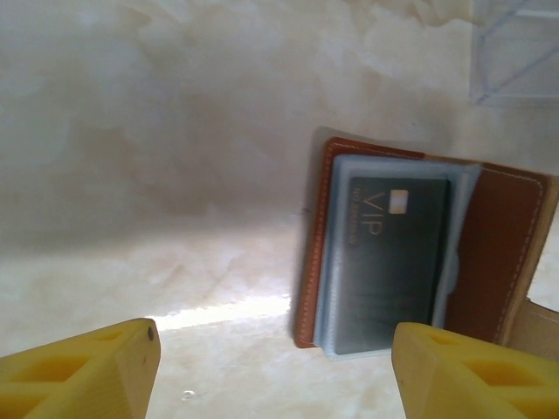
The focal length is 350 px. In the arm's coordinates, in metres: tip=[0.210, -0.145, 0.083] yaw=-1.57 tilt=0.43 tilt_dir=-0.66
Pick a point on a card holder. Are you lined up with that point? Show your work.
Card holder: at (507, 244)
Where the gripper would land: (235, 266)
Offset right in the picture ≈ 0.100 m
Offset up in the picture ≈ 0.017 m
Picture right, in the arm's axes = (cos(yaw), sin(yaw)) = (cos(-1.57), sin(-1.57)) = (0.001, -1.000)
Picture up, in the arm's axes = (-sin(yaw), cos(yaw)) = (1.000, 0.001)
Move = offset right × picture right + offset up × picture up = 0.100 × (0.001, -1.000) + 0.017 × (1.000, 0.001) = (0.017, -0.100) m
New position = tip + move = (0.210, -0.145) + (0.017, -0.100) = (0.227, -0.245) m
Length of the move = √(0.017² + (-0.100)²) = 0.101 m
Lined up (within 0.02 m)? 0.101 ≥ 0.02, so no
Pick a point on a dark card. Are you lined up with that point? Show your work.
Dark card: at (397, 253)
Where the gripper would land: (235, 266)
Offset right in the picture ≈ 0.071 m
Offset up in the picture ≈ 0.008 m
Picture right, in the arm's axes = (cos(yaw), sin(yaw)) = (cos(-1.57), sin(-1.57)) = (0.001, -1.000)
Picture up, in the arm's axes = (-sin(yaw), cos(yaw)) = (1.000, 0.001)
Move = offset right × picture right + offset up × picture up = 0.071 × (0.001, -1.000) + 0.008 × (1.000, 0.001) = (0.008, -0.071) m
New position = tip + move = (0.210, -0.145) + (0.008, -0.071) = (0.218, -0.216) m
Length of the move = √(0.008² + (-0.071)²) = 0.071 m
Lined up (within 0.02 m)? 0.071 ≥ 0.02, so no
